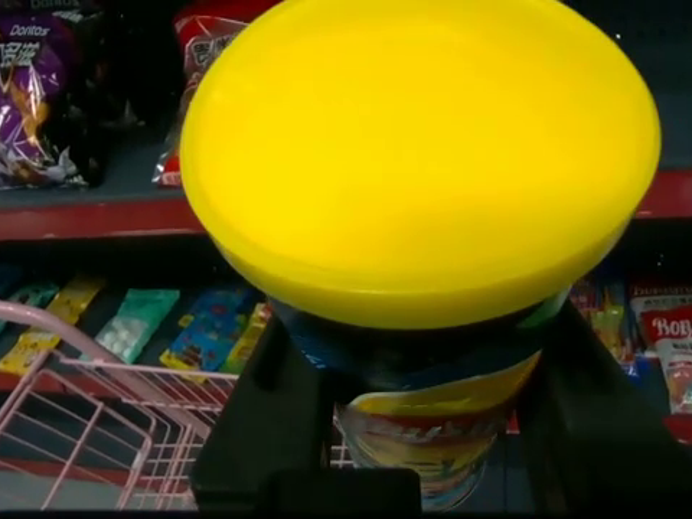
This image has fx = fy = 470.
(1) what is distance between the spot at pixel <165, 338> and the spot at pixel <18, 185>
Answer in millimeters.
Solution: 374 mm
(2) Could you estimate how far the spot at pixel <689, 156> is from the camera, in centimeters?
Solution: 38.0 cm
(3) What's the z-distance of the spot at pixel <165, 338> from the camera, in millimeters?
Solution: 916 mm
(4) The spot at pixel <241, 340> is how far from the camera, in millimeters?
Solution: 863 mm
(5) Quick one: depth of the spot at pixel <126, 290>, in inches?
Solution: 41.8 in
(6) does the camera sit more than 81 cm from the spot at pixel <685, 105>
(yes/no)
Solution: No
